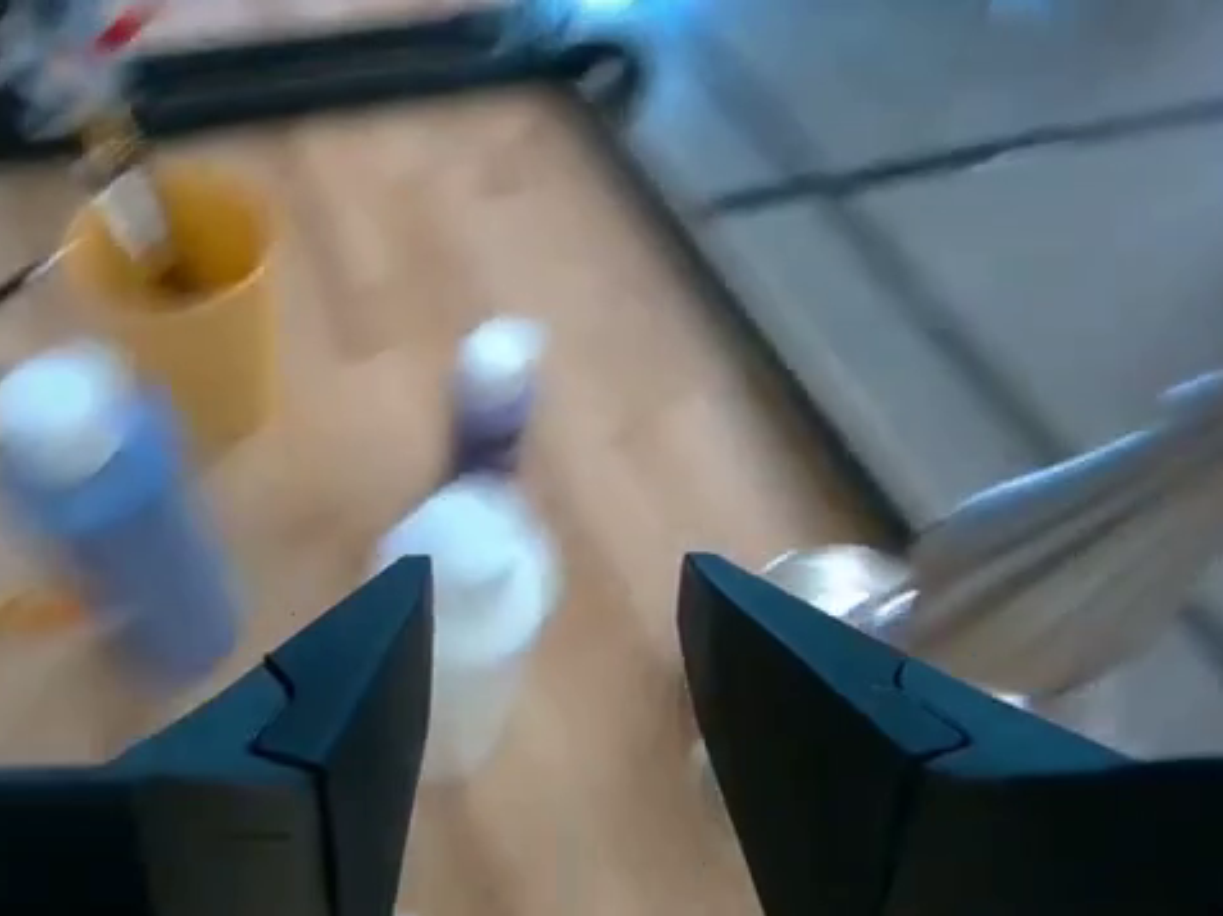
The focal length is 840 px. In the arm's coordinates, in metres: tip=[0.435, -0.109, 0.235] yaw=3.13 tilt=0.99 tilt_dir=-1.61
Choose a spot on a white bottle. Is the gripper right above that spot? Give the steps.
White bottle: pixel (475, 527)
Spot straight below the gripper: (493, 895)
Error right in the image ~ -0.013 m
Error up in the image ~ 0.057 m
Image right, in the arm's axes = (cos(yaw), sin(yaw)) = (cos(3.13), sin(3.13)) = (-1.000, 0.012)
Image up, in the arm's axes = (-sin(yaw), cos(yaw)) = (-0.012, -1.000)
Move = error right * image right + error up * image up = -0.013 * (-1.000, 0.012) + 0.057 * (-0.012, -1.000) = (0.012, -0.057) m
Goal = tip + move = (0.435, -0.109) + (0.012, -0.057) = (0.447, -0.166) m
Length of the move = sqrt(0.012**2 + (-0.057)**2) = 0.058 m
Lined up (within 0.02 m)? 0.058 >= 0.02, so no
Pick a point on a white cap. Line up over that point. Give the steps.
White cap: pixel (57, 406)
Spot straight below the gripper: (493, 895)
Error right in the image ~ -0.119 m
Error up in the image ~ 0.085 m
Image right, in the arm's axes = (cos(yaw), sin(yaw)) = (cos(3.13), sin(3.13)) = (-1.000, 0.012)
Image up, in the arm's axes = (-sin(yaw), cos(yaw)) = (-0.012, -1.000)
Move = error right * image right + error up * image up = -0.119 * (-1.000, 0.012) + 0.085 * (-0.012, -1.000) = (0.118, -0.086) m
Goal = tip + move = (0.435, -0.109) + (0.118, -0.086) = (0.553, -0.195) m
Length of the move = sqrt(0.118**2 + (-0.086)**2) = 0.146 m
Lined up before the move (within 0.02 m)? 0.146 >= 0.02, so no
